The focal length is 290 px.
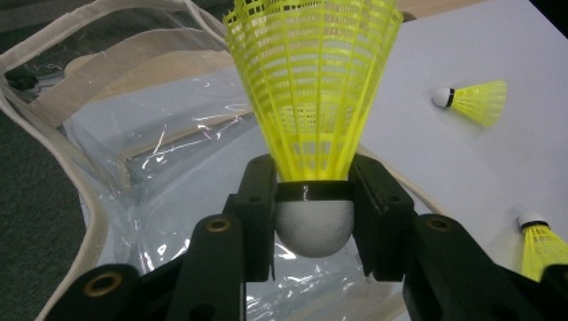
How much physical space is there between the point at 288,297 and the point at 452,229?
0.828 ft

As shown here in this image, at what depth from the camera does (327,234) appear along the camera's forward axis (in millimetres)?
87

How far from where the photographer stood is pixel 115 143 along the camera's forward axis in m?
0.34

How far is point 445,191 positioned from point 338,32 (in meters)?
0.35

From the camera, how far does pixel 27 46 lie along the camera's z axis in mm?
213

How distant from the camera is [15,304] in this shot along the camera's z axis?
34.03 inches

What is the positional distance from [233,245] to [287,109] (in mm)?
47

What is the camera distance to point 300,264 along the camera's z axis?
12.20 inches

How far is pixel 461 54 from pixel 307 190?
0.51m

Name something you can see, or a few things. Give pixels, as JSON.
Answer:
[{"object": "clear bag", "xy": [135, 166]}]

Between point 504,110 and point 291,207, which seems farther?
point 504,110

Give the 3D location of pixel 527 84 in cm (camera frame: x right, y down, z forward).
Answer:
(39.0, -12.0, 46.0)

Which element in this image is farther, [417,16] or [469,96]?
[417,16]

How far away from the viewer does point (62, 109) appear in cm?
23.8

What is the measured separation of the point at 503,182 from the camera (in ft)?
1.26

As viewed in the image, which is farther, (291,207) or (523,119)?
(523,119)

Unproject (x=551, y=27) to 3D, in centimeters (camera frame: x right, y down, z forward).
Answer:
(48.5, -24.0, 52.3)

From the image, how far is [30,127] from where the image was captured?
0.530 ft
